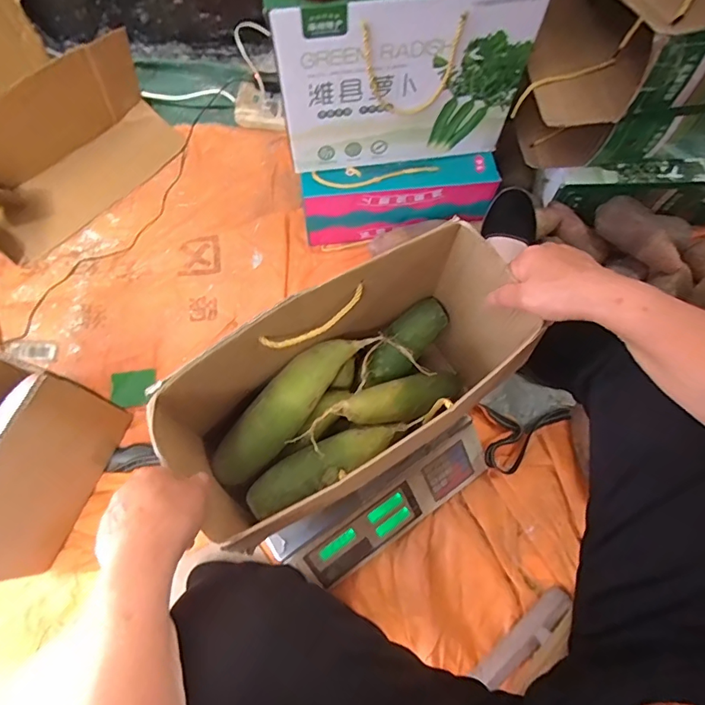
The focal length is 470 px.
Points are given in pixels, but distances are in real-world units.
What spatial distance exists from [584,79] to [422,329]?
0.48m

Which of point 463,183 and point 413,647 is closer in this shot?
point 413,647

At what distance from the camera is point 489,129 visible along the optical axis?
77.0cm

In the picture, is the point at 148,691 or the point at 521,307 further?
the point at 521,307

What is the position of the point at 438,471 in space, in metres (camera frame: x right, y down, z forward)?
(0.128, 0.177, 0.701)

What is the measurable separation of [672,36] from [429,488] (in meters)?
0.64

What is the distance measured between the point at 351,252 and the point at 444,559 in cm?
55.2

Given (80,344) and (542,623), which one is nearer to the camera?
(542,623)

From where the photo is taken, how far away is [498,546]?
28.23 inches

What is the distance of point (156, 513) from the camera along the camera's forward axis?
32.2 cm

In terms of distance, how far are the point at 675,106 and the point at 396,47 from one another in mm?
393

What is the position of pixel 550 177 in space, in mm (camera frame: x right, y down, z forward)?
(356, -315, 846)

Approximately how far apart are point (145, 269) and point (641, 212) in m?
0.88

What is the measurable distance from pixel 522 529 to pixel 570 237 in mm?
503

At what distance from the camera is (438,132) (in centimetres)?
76.7

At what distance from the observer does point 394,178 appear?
0.80m

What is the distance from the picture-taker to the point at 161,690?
24.7cm

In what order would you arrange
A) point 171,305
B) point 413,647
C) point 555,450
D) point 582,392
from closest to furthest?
1. point 582,392
2. point 413,647
3. point 555,450
4. point 171,305

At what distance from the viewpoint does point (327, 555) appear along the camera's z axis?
2.170 feet

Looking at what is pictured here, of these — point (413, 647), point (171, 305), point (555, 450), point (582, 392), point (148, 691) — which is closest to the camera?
point (148, 691)

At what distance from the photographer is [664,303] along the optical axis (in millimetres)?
367

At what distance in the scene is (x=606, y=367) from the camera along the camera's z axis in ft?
1.42

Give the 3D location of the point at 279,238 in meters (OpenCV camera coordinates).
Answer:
(-0.139, -0.218, 0.895)
